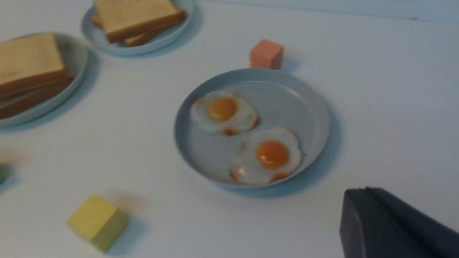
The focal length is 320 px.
Query: From what you can see, is the yellow block @ <98, 221> narrow enough to fit between fingers opened to 0.06 metres? Answer in JSON.
Result: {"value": true}
Query: Looking at the pink block @ <266, 53>, would the yellow block @ <98, 221> have to come closer to the camera or go farther from it to end up there? Answer in JSON.
Result: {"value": "farther"}
Query: Would a person carrying the pink block @ <266, 53> over to the yellow block @ <98, 221> have to move it toward the right or the left side of the photo? Answer in JSON.
Result: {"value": "left"}
Query: The yellow block @ <98, 221> is the goal: which vertical direction on screen gets the pink block @ <266, 53> there? Answer in JSON.
Result: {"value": "down"}
Query: Estimate the width of the pink block @ <266, 53>: is it below 0.02 metres? Answer in JSON.
Result: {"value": false}
